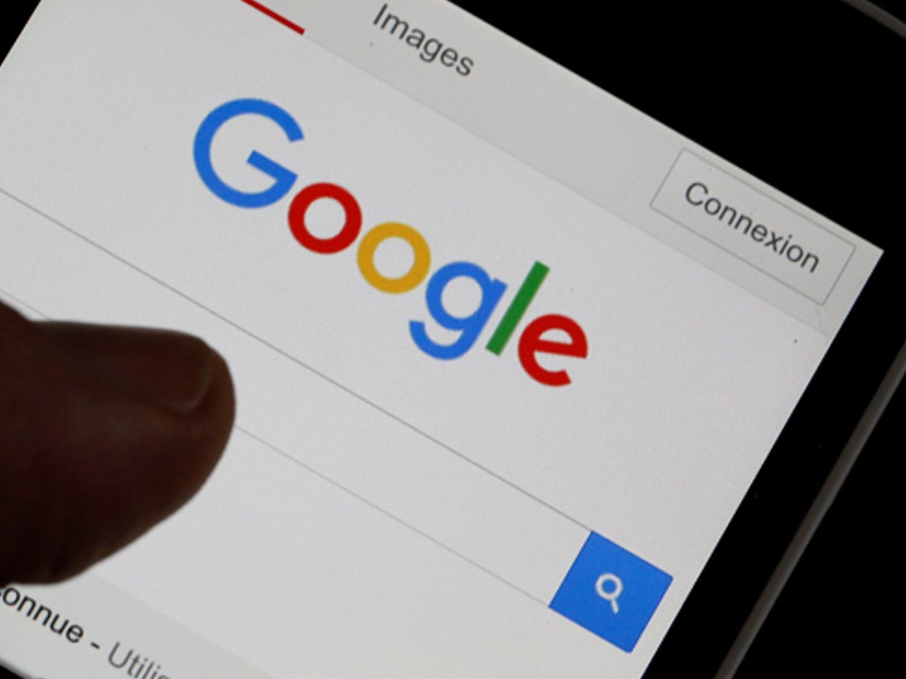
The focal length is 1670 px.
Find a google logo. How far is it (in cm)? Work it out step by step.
Pixel: (419, 270)
Edges: (198, 132), (568, 374)
Span in pixels = sqrt((568 - 198)^2 + (374 - 132)^2) = 442 px
True span ≈ 2.8 cm
Depth = focal length * true span / span in pixels = 1670 * 2.8 / 442 = 10.6 cm
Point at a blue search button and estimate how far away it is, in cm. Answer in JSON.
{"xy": [611, 592], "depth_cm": 10.3}
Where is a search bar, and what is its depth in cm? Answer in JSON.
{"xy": [310, 412], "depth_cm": 10.4}
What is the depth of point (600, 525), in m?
0.10
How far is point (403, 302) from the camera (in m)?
0.10
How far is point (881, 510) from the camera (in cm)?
11.8
